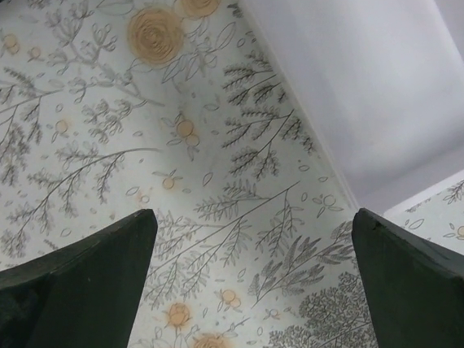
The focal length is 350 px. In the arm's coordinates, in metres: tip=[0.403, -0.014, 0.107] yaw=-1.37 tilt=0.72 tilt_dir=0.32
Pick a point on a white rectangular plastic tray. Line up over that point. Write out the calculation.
White rectangular plastic tray: at (436, 64)
Going straight down, the gripper lands at: (269, 177)
Error right in the picture: about 0.107 m
Error up in the picture: about 0.074 m
Picture right, in the arm's axes = (cos(yaw), sin(yaw)) = (cos(-1.37), sin(-1.37)) = (0.199, -0.980)
Picture up, in the arm's axes = (-sin(yaw), cos(yaw)) = (0.980, 0.199)
Move = error right * picture right + error up * picture up = 0.107 * (0.199, -0.980) + 0.074 * (0.980, 0.199) = (0.094, -0.090) m
Target = tip + move = (0.403, -0.014) + (0.094, -0.090) = (0.497, -0.104) m
Length of the move = sqrt(0.094^2 + (-0.090)^2) = 0.130 m
Already lined up (within 0.02 m)? 0.130 >= 0.02, so no
